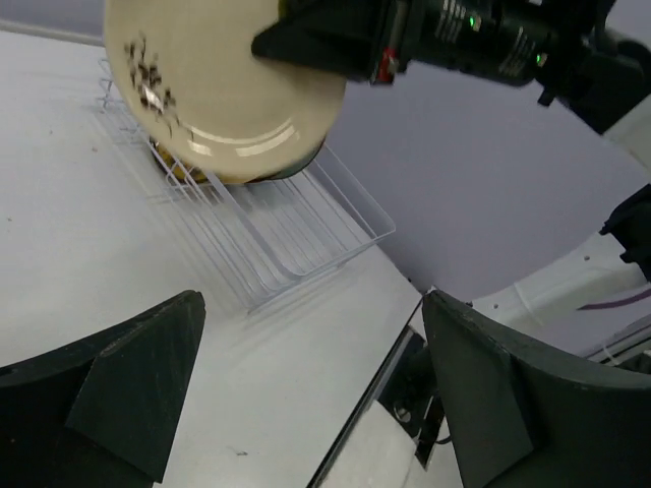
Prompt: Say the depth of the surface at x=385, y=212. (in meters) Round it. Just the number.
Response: 0.84

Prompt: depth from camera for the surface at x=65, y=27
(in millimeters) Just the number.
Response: 636

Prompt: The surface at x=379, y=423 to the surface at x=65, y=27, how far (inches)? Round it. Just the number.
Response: 31

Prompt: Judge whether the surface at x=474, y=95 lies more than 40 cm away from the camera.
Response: yes

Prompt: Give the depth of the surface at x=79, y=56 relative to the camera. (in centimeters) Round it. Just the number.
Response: 61

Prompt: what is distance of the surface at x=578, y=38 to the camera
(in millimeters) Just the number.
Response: 267

